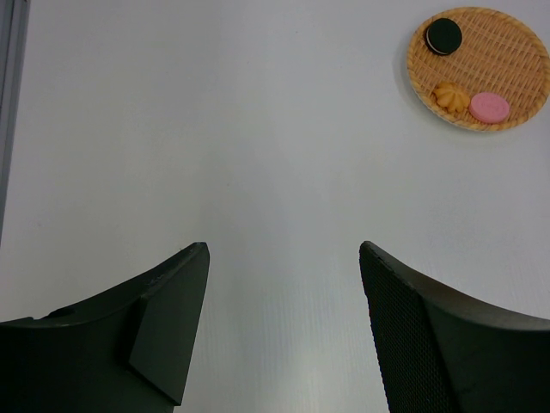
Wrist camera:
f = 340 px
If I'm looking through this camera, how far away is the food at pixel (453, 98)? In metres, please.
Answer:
0.396m
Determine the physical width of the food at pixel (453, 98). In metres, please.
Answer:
0.042m
